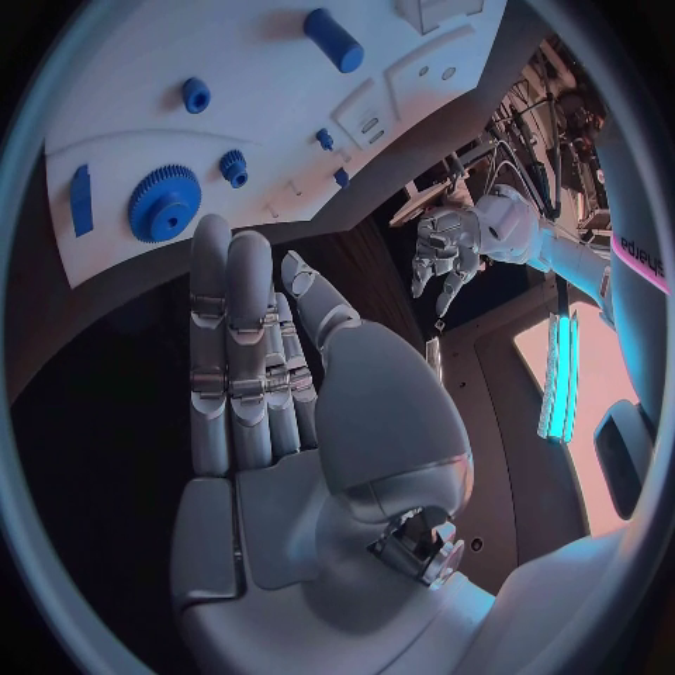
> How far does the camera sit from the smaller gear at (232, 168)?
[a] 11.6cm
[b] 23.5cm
a
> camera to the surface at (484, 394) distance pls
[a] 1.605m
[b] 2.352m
a
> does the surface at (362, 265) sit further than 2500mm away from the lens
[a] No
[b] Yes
a
